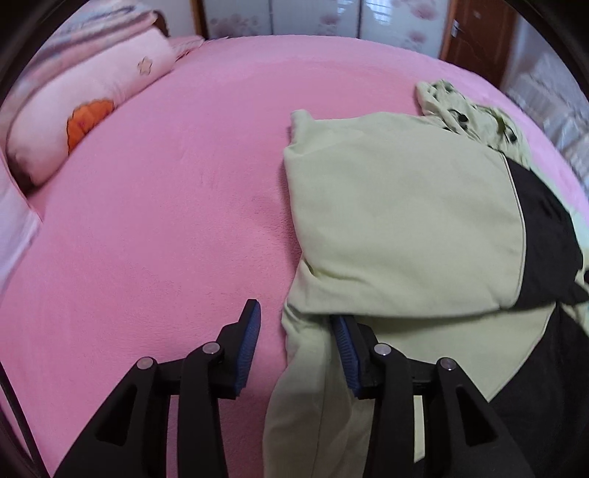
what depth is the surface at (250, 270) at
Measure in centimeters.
about 15.1 cm

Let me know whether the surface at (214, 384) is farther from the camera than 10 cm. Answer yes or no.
no

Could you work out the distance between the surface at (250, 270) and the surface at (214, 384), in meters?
about 0.092 m

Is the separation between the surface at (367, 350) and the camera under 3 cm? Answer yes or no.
no

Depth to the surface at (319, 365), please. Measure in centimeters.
about 10.3 cm

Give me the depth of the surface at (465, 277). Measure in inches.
about 4.4 in

